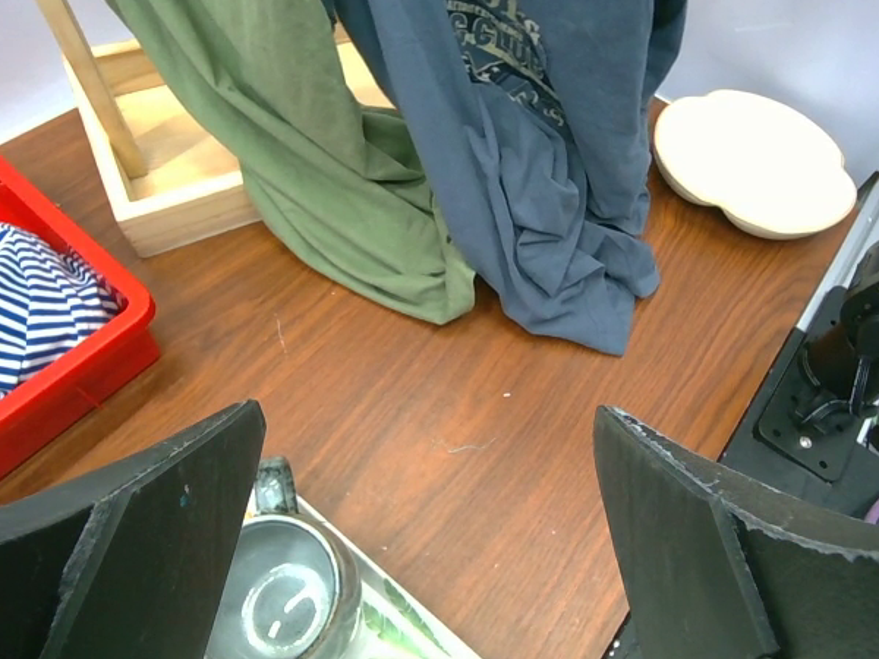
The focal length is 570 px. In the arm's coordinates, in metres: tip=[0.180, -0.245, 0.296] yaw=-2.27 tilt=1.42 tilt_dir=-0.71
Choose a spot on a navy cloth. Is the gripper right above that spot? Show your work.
Navy cloth: pixel (522, 73)
Where the gripper would land: (414, 587)
Gap right in the image ≈ 0.068 m
Gap up in the image ≈ 0.334 m
Image right, in the arm's axes = (cos(yaw), sin(yaw)) = (cos(-2.27), sin(-2.27)) = (-0.644, -0.765)
Image up, in the arm's axes = (-sin(yaw), cos(yaw)) = (0.765, -0.644)
Move = gap right · image right + gap up · image up = 0.068 · (-0.644, -0.765) + 0.334 · (0.765, -0.644) = (0.212, -0.267) m
New position = tip + move = (0.180, -0.245) + (0.212, -0.267) = (0.392, -0.512) m
Length of the move = √(0.212² + (-0.267)²) = 0.341 m
Lined up (within 0.02 m)? 0.341 ≥ 0.02, so no
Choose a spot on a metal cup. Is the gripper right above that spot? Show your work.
Metal cup: pixel (290, 601)
Where the gripper would land: (414, 587)
Gap right in the image ≈ -0.072 m
Gap up in the image ≈ -0.016 m
Image right, in the arm's axes = (cos(yaw), sin(yaw)) = (cos(-2.27), sin(-2.27)) = (-0.644, -0.765)
Image up, in the arm's axes = (-sin(yaw), cos(yaw)) = (0.765, -0.644)
Move = gap right · image right + gap up · image up = -0.072 · (-0.644, -0.765) + (-0.016) · (0.765, -0.644) = (0.034, 0.065) m
New position = tip + move = (0.180, -0.245) + (0.034, 0.065) = (0.214, -0.180) m
Length of the move = √(0.034² + 0.065²) = 0.073 m
Lined up (within 0.02 m)? 0.073 ≥ 0.02, so no
